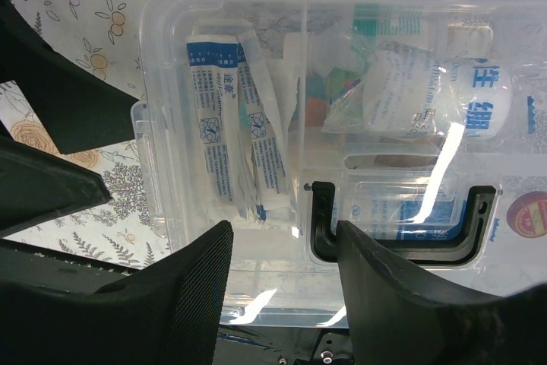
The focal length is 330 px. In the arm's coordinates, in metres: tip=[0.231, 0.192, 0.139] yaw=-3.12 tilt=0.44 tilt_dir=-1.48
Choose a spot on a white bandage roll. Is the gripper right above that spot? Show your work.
White bandage roll: pixel (416, 95)
Spot straight below the gripper: (285, 208)
Error right in the picture ~ 0.053 m
Error up in the picture ~ 0.057 m
Picture right, in the arm's axes = (cos(yaw), sin(yaw)) = (cos(-3.12), sin(-3.12)) = (-1.000, -0.022)
Picture up, in the arm's axes = (-sin(yaw), cos(yaw)) = (0.022, -1.000)
Move = error right * picture right + error up * picture up = 0.053 * (-1.000, -0.022) + 0.057 * (0.022, -1.000) = (-0.052, -0.058) m
New position = tip + move = (0.231, 0.192) + (-0.052, -0.058) = (0.179, 0.134) m
Length of the move = sqrt((-0.052)**2 + (-0.058)**2) = 0.078 m
Lined up (within 0.02 m)? 0.078 >= 0.02, so no
